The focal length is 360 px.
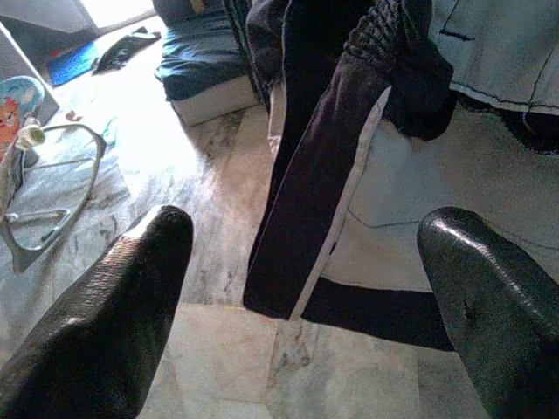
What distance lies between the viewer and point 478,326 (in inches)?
2.93

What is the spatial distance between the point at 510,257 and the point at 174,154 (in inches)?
55.23

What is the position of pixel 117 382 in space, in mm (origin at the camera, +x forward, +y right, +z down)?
(62, -29, 31)

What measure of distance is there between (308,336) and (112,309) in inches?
31.66

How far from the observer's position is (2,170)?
1094 millimetres

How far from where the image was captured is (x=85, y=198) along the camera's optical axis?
131.4 cm

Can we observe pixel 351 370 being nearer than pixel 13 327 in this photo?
Yes

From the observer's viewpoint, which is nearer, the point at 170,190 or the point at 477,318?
the point at 477,318

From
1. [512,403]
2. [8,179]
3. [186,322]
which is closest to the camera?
[512,403]

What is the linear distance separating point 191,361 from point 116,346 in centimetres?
87.0

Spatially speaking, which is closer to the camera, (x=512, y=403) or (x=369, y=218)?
(x=512, y=403)

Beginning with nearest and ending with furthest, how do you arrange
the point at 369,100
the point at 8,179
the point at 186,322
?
the point at 369,100 → the point at 186,322 → the point at 8,179

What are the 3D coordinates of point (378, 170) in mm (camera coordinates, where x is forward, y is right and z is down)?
(147, 39, -15)

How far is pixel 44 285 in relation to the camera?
1.093 meters

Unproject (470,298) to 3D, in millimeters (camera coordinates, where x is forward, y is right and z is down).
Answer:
(77, 41, 20)

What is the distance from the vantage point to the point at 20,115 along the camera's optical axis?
50.37 inches

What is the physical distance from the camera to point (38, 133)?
3.839ft

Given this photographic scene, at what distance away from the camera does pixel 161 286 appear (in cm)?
7.7

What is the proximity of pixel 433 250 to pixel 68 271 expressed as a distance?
1.251 meters

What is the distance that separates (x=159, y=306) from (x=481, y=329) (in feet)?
0.223

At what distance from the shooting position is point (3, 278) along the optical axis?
1152 mm

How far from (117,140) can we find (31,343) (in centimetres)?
166.7

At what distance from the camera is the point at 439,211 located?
95mm
